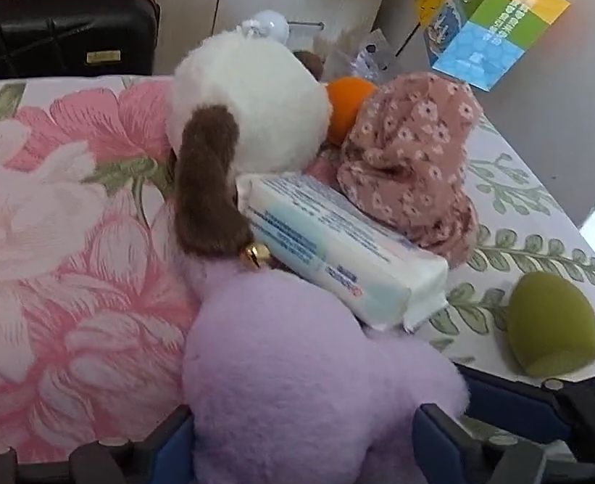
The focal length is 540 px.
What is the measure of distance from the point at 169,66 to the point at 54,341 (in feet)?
2.958

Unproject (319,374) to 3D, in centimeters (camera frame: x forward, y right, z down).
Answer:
(13.7, 0.6, 3.4)

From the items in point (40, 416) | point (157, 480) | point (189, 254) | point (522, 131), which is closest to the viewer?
point (157, 480)

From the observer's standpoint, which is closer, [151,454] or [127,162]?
[151,454]

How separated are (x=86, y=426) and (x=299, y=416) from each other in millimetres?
75

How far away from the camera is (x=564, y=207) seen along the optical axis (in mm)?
669

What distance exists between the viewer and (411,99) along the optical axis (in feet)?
0.670

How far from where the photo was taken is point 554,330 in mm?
204

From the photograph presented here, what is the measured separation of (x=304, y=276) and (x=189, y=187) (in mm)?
53

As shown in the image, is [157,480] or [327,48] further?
[327,48]

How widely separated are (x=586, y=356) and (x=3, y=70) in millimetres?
725

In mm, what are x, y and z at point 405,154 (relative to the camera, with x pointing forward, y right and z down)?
(197, 40, -33)

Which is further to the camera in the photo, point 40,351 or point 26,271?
point 26,271

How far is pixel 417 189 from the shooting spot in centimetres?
20.0

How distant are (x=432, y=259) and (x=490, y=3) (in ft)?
1.813

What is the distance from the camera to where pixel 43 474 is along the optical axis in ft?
0.274

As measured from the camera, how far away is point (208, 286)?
16.9 centimetres

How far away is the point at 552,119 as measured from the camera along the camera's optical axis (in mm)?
672

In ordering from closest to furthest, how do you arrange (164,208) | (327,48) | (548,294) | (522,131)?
1. (548,294)
2. (164,208)
3. (522,131)
4. (327,48)

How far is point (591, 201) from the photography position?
626mm

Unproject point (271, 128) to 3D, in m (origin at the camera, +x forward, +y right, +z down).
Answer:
(0.213, -0.010, -0.046)

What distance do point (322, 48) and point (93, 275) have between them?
0.982 meters

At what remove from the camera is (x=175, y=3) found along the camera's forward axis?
89.0cm
